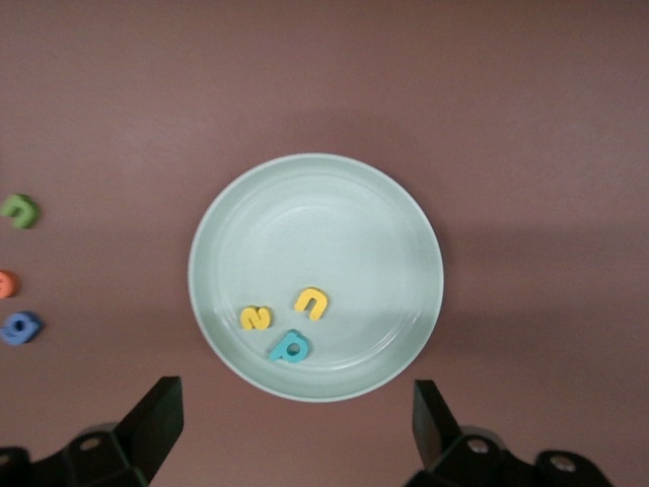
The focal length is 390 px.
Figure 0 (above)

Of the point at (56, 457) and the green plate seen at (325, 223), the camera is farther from the green plate seen at (325, 223).
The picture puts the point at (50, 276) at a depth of 348 mm.
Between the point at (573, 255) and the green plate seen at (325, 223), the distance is 204 mm.
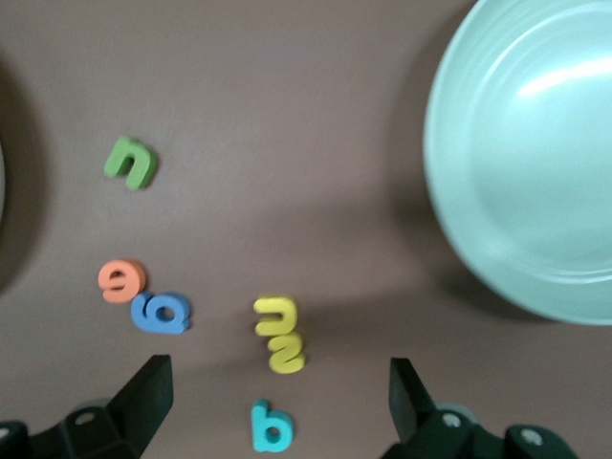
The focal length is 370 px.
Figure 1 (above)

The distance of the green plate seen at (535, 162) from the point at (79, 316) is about 289 mm.
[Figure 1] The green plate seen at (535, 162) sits 206 mm from the camera.
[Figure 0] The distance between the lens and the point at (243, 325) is 332 mm.
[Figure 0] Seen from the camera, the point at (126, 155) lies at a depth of 327 mm.
